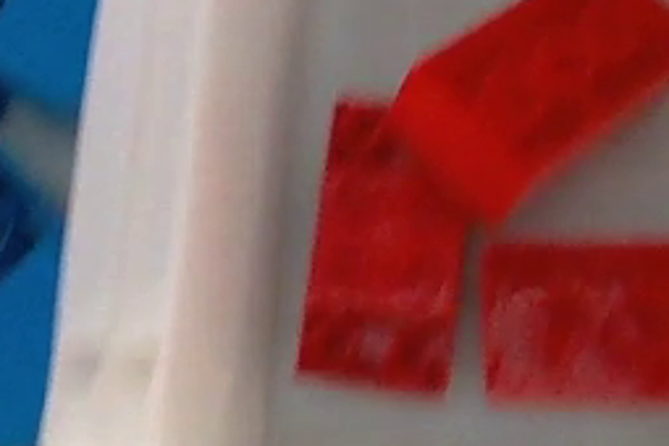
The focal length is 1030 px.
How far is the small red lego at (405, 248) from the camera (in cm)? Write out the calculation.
True size ≈ 3.1 cm
Edge pixels: (316, 236), (462, 257)
Apparent size = sqrt((462 - 316)^2 + (257 - 236)^2) = 148 px
Distance = focal length * true size / apparent size = 1030 * 3.1 / 148 = 21.6 cm
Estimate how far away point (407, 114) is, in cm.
20.7
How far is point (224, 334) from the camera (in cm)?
19.8
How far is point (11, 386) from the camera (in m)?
0.220
